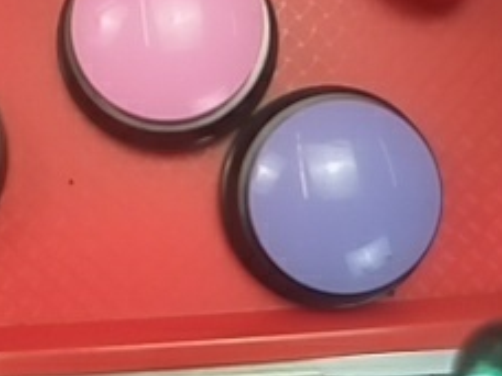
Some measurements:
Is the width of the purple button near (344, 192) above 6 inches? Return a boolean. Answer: False
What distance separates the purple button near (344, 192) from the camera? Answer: 10.3 inches.
